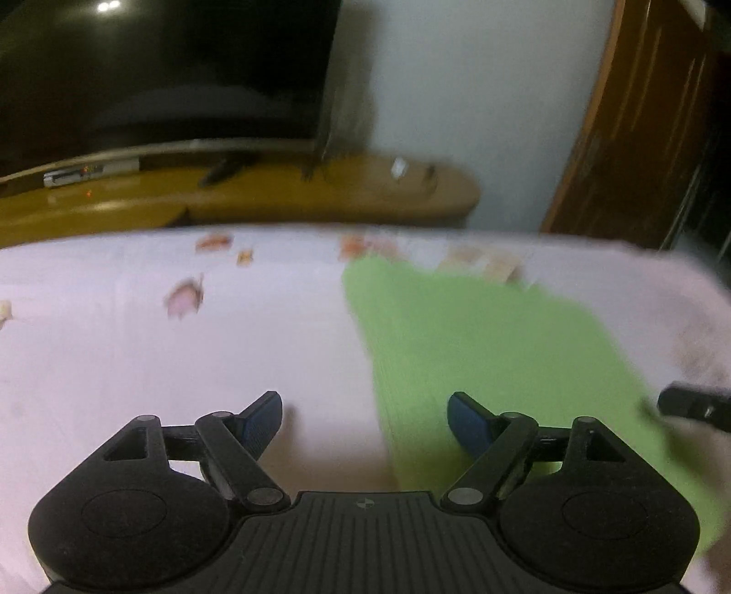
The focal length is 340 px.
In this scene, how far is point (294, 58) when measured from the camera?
504mm

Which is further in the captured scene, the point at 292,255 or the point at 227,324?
the point at 292,255

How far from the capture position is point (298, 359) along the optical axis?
0.198 m

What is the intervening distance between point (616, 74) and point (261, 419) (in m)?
1.382

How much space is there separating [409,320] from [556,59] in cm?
122.5

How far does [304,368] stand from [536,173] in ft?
4.156

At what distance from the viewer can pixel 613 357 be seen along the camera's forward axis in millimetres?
244

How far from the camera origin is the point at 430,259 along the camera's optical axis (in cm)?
29.8

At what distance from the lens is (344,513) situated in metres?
0.055

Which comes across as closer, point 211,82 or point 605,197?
point 211,82

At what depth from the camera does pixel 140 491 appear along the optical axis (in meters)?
0.051

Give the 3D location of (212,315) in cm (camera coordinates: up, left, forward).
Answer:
(0.0, 10.0, 20.7)

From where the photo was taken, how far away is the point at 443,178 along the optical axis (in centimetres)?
83.8

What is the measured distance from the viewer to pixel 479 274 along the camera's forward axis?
11.75 inches

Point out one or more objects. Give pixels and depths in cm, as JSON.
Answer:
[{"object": "bed", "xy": [137, 347], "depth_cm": 17.1}, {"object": "green ribbed garment", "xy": [480, 347], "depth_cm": 22.3}, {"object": "dark television", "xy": [160, 69], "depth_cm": 43.1}, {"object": "wooden TV stand", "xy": [320, 192], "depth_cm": 59.5}]

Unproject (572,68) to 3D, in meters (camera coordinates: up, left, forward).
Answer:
(0.890, -0.738, 0.830)

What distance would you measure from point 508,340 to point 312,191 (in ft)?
1.582
